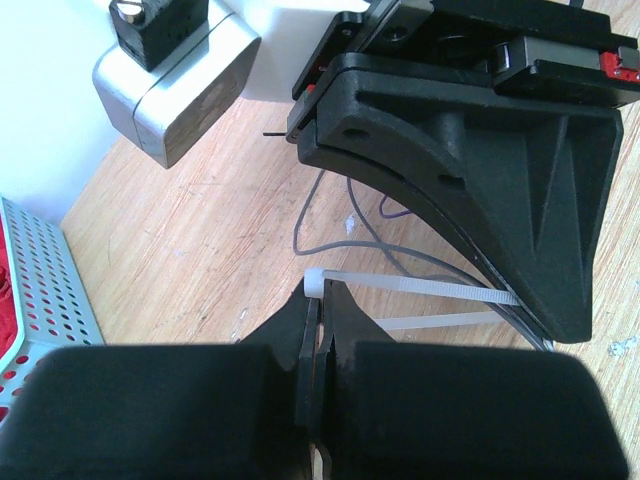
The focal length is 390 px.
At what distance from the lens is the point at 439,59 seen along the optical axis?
10.0 centimetres

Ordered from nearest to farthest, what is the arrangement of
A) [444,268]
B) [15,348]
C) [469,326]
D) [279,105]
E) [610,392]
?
1. [610,392]
2. [469,326]
3. [444,268]
4. [15,348]
5. [279,105]

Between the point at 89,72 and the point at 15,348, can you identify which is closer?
the point at 15,348

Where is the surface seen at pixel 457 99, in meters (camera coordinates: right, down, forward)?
(0.035, -0.036, 0.098)

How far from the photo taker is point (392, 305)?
9.42 inches

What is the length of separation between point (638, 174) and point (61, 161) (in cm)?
66.4

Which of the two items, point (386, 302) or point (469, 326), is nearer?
point (469, 326)

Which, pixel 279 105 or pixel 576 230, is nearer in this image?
pixel 576 230

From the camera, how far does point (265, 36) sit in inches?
3.87

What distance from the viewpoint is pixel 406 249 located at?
24.9 centimetres

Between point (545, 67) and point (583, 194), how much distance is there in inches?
1.87

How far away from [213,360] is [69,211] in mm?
618

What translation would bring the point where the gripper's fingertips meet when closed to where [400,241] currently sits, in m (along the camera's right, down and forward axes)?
(0.059, -0.018, 0.106)

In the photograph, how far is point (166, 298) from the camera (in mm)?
352

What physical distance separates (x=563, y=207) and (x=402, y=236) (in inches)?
5.35

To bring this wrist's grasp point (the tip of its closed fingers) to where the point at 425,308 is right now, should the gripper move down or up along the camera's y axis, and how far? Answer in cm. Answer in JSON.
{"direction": "down", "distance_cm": 2.1}

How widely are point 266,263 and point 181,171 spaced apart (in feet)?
0.63

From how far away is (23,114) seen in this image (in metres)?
0.52

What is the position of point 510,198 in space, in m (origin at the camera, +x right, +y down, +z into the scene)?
(0.056, -0.013, 0.115)

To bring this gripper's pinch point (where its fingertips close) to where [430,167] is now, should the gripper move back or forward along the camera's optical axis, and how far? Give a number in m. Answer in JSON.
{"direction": "back", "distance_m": 0.046}

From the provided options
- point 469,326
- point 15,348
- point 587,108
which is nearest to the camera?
point 587,108

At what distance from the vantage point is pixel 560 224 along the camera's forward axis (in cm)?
12.3

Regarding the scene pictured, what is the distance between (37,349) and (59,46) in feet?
1.47

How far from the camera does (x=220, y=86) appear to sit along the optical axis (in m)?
0.10

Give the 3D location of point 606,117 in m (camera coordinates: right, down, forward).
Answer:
(0.085, -0.037, 0.115)

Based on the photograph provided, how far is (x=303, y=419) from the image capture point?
5.6cm

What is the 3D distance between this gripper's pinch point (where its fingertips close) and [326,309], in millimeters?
44
